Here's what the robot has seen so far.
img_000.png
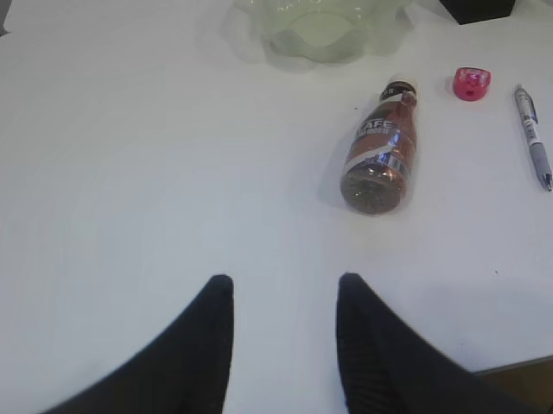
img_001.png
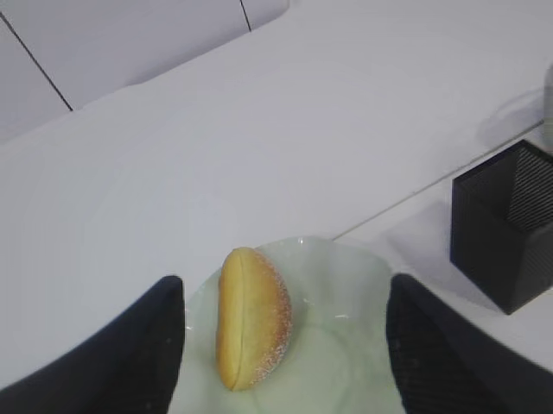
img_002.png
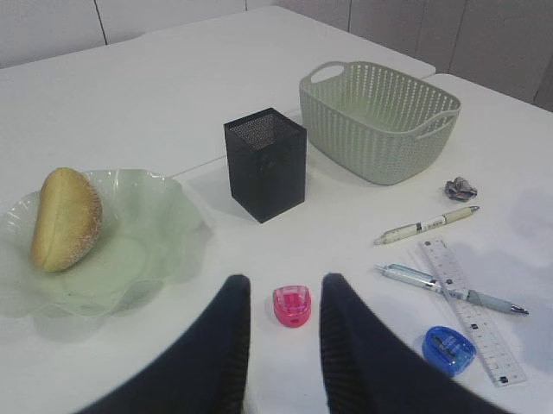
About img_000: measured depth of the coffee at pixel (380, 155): 363 mm.
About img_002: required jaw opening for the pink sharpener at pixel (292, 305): 36 mm.
